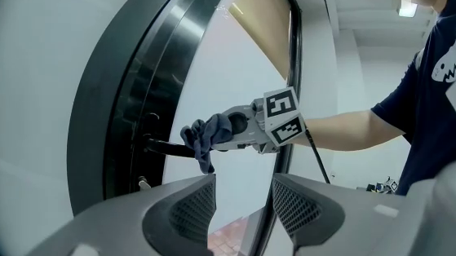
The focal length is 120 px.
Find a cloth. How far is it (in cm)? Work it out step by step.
Pixel: (203, 134)
Opposite edges: (195, 151), (232, 132)
Apparent span = √((232 − 195)² + (151 − 132)²) = 42 px
Physical span ≈ 7.6 cm
Distance from the camera = focal length × physical span / apparent span = 120 × 7.6 / 42 = 21.7 cm
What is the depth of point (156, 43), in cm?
18.1
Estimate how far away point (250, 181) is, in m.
0.53
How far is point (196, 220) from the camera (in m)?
0.06
